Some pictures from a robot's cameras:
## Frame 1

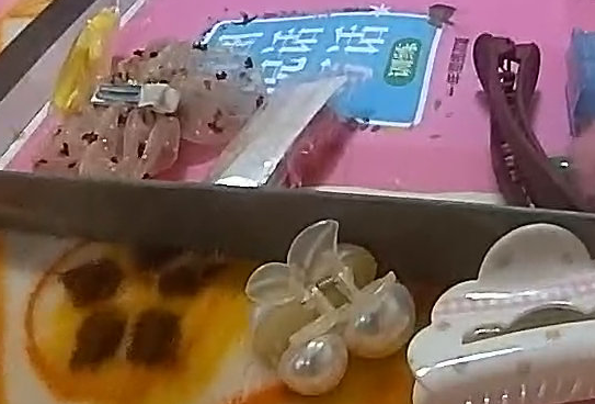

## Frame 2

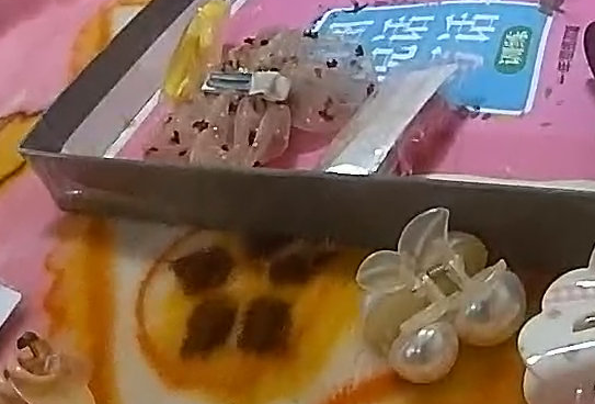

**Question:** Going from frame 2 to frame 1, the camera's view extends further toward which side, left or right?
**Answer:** right

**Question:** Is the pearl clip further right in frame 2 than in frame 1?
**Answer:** yes

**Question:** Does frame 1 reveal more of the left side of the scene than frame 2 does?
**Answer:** no

